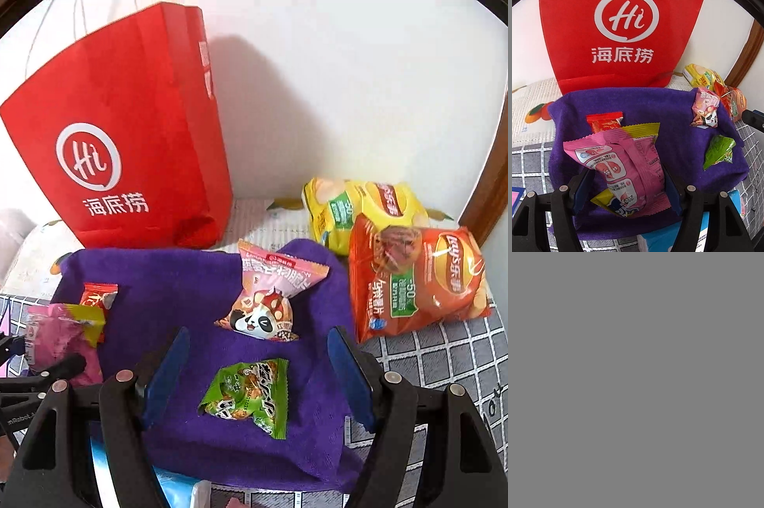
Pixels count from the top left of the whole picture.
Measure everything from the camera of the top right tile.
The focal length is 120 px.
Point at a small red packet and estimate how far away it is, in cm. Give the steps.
Location: (605, 122)
Edge pixels: (589, 124), (621, 120)
Apparent size = sqrt((621 - 589)**2 + (124 - 120)**2) = 32 px
Physical size ~ 4.8 cm
Distance = focal length * physical size / apparent size = 120 * 4.8 / 32 = 18.0 cm
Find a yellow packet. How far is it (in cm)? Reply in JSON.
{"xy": [640, 129], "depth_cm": 12.9}
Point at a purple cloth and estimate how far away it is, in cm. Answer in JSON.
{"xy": [678, 125], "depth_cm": 20.8}
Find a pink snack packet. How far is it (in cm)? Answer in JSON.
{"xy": [620, 165], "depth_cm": 9.3}
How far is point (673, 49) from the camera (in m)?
0.155
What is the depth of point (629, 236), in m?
0.091
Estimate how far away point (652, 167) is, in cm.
10.0
